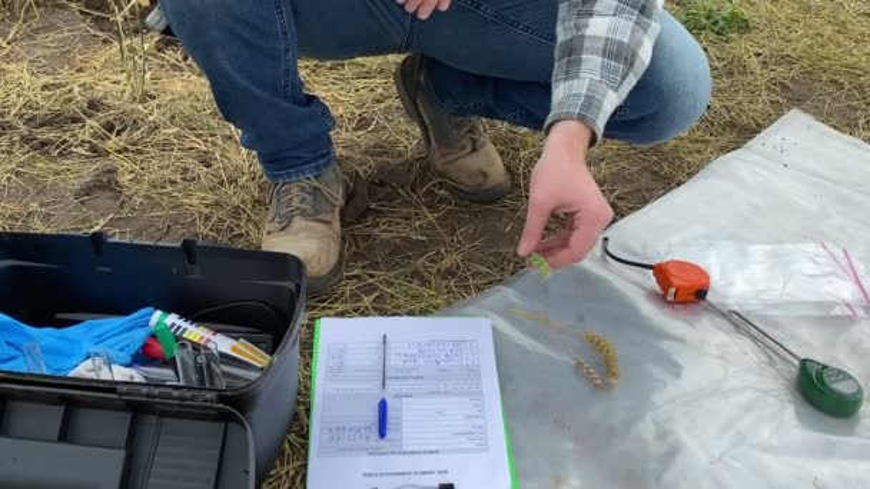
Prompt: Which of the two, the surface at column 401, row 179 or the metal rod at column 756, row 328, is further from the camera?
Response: The surface at column 401, row 179.

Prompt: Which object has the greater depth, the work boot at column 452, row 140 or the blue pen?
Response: The work boot.

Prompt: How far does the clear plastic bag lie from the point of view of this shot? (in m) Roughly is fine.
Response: About 1.8 m.

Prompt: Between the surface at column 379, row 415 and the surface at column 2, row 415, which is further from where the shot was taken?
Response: The surface at column 379, row 415.

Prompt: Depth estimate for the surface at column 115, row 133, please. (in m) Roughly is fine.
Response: About 2.1 m.

